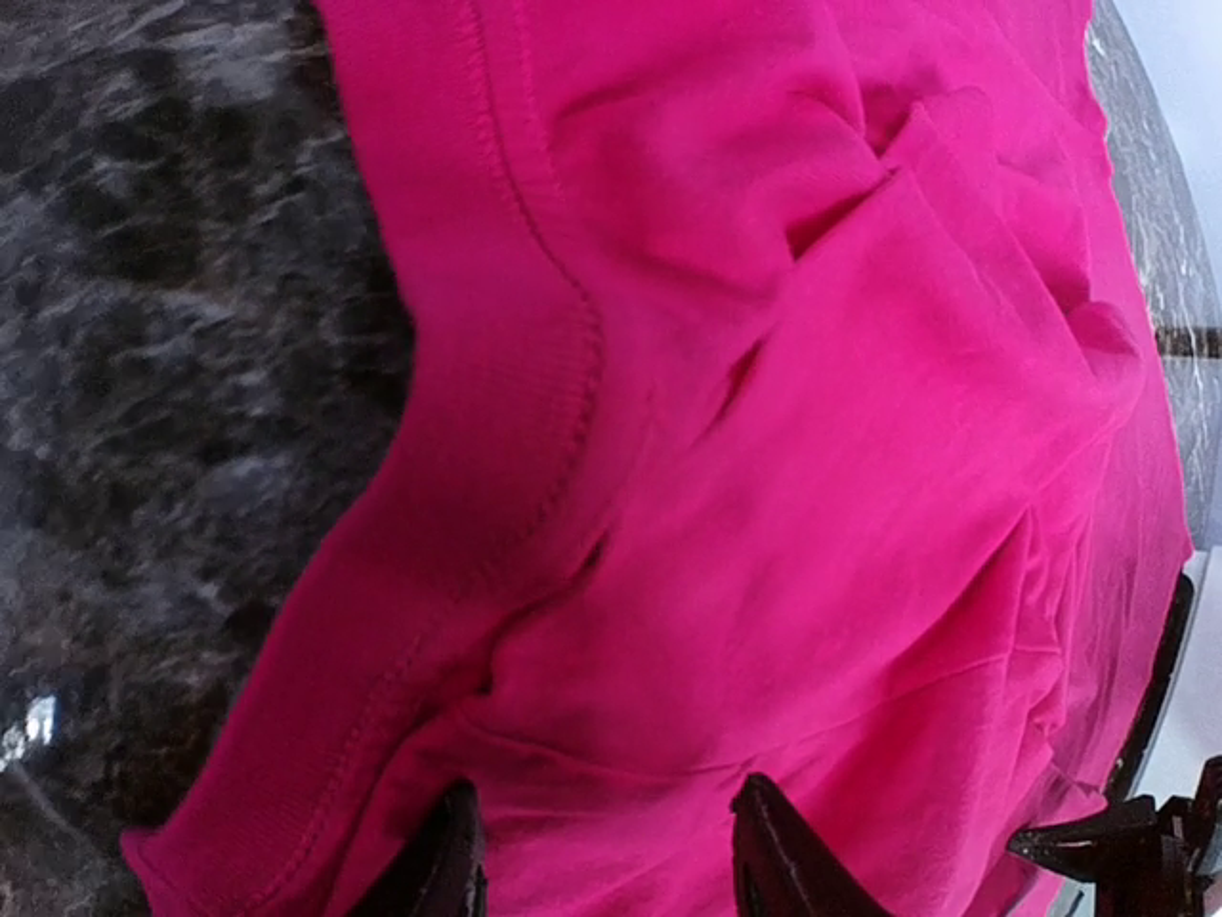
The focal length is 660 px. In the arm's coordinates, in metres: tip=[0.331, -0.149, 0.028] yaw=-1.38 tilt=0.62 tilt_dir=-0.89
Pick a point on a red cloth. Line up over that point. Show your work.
Red cloth: pixel (778, 476)
Spot straight below the gripper: (576, 776)
Offset right in the picture ≈ 0.043 m
Offset up in the picture ≈ 0.047 m
Picture right, in the arm's axes = (cos(yaw), sin(yaw)) = (cos(-1.38), sin(-1.38)) = (0.190, -0.982)
Picture up, in the arm's axes = (-sin(yaw), cos(yaw)) = (0.982, 0.190)
Move = offset right · picture right + offset up · picture up = 0.043 · (0.190, -0.982) + 0.047 · (0.982, 0.190) = (0.054, -0.033) m
Goal = tip + move = (0.331, -0.149) + (0.054, -0.033) = (0.385, -0.182) m
Length of the move = √(0.054² + (-0.033)²) = 0.063 m
Lined up before moving (within 0.02 m)? 0.063 ≥ 0.02, so no
